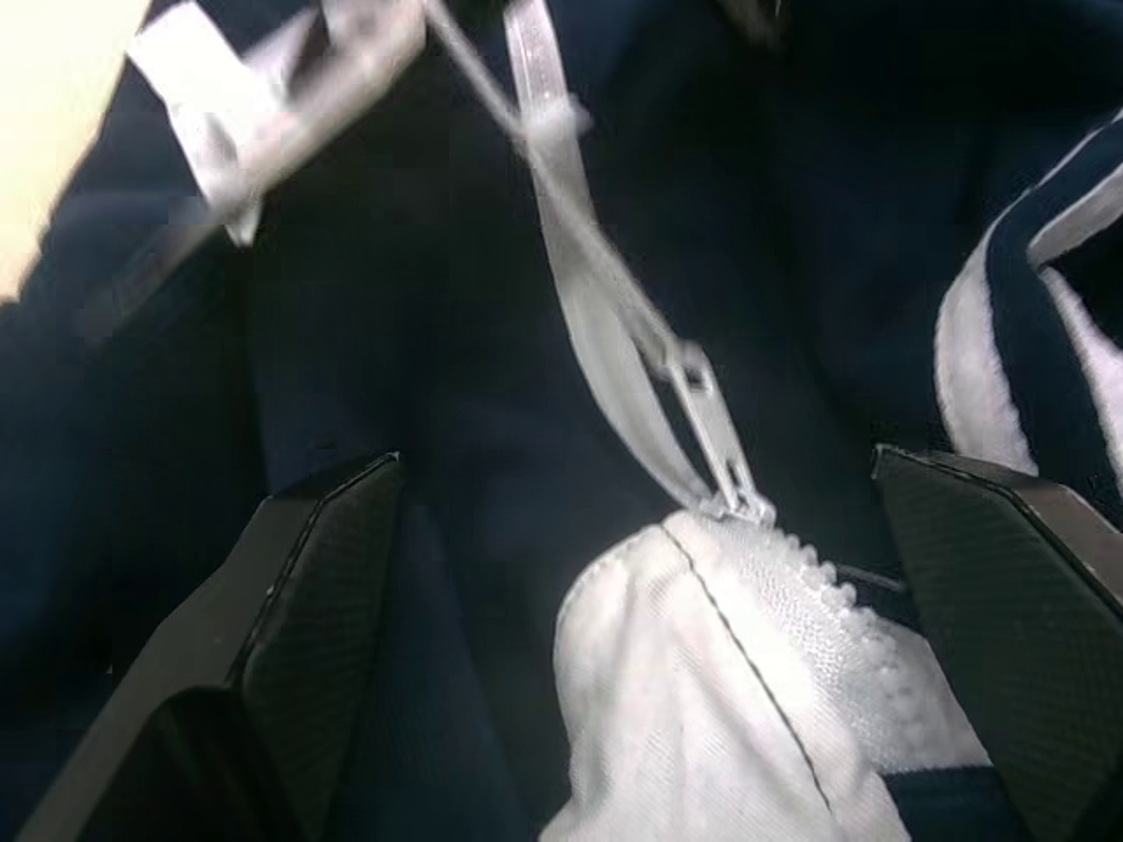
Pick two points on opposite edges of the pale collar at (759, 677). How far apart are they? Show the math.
Actual size ~ 4.7 cm
Edge pixels: (557, 677), (944, 677)
Size in pixels = 944 - 557 = 387 px
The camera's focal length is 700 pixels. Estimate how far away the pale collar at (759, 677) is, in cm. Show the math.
Distance from the camera = focal length * actual size / size in pixels = 700 * 4.7 / 387 = 8.5 cm
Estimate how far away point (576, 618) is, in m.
0.089
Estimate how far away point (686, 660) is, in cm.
8.4
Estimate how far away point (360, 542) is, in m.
0.083
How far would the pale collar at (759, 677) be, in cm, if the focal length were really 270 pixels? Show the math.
Distance from the camera = focal length * actual size / size in pixels = 270 * 4.7 / 387 = 3.3 cm
